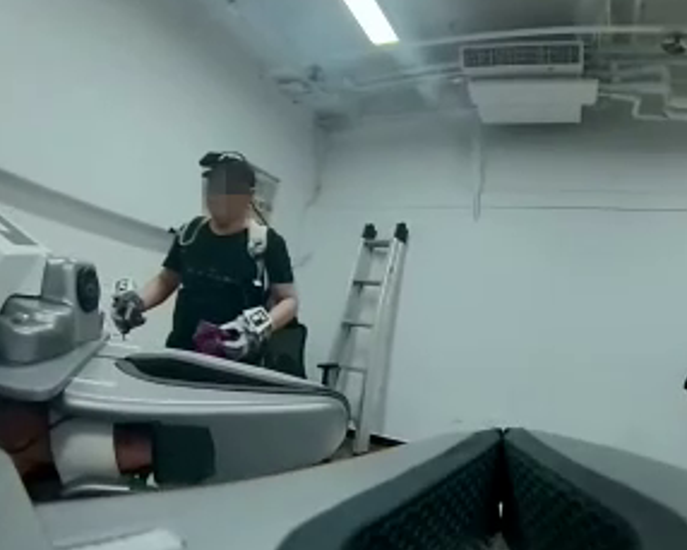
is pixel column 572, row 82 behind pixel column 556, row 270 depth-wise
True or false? false
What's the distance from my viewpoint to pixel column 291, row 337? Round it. about 2.6 metres
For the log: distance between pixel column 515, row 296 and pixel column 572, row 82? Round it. about 1.4 metres
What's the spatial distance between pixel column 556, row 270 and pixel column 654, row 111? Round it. about 1.3 metres
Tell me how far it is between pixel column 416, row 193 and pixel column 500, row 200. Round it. about 0.7 metres
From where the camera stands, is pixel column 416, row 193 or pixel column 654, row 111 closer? pixel column 654, row 111
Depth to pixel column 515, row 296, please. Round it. about 2.2 metres
